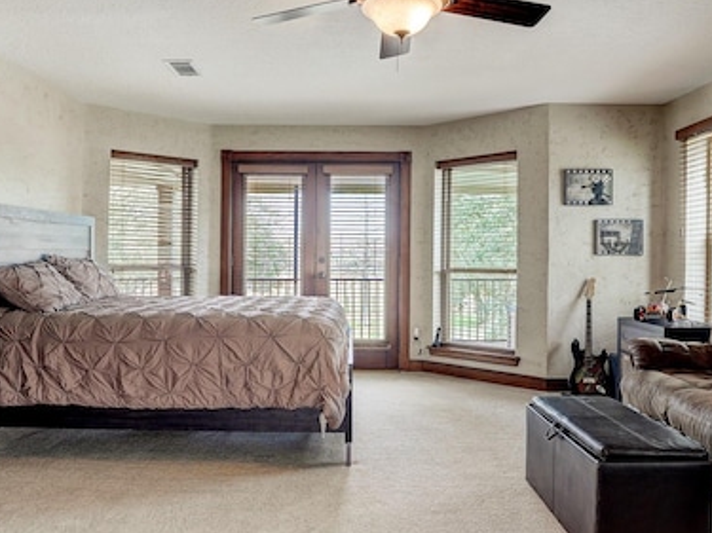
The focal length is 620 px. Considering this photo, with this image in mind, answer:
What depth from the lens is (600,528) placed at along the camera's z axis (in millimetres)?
2309

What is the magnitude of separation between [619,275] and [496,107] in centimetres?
184

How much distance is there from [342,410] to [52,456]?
170cm

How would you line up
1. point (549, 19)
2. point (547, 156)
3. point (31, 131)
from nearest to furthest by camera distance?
1. point (549, 19)
2. point (31, 131)
3. point (547, 156)

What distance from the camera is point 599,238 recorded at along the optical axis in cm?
550

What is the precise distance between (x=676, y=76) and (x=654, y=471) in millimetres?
3421

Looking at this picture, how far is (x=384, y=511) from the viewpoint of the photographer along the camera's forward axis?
2.82 metres

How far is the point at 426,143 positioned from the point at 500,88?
138 cm

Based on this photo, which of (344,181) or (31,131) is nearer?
(31,131)

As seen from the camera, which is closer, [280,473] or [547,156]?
[280,473]

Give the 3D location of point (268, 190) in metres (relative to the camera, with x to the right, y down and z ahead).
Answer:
(-0.90, -0.78, 6.32)

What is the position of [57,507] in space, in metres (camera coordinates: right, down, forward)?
(-1.35, 1.09, 2.80)

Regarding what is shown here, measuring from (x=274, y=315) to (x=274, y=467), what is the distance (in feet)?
2.69

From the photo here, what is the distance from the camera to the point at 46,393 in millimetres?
3319

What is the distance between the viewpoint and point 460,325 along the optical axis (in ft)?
20.2

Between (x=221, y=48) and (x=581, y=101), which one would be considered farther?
(x=581, y=101)

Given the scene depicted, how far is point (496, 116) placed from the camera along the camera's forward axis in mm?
5844

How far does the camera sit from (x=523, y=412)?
473cm

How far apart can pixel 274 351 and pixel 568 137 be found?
11.6 ft

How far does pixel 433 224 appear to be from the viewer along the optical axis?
6220 millimetres

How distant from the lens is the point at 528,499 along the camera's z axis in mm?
2968

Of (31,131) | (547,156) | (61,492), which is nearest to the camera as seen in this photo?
(61,492)

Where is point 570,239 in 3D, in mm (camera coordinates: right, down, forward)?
(1880, -236, 5518)
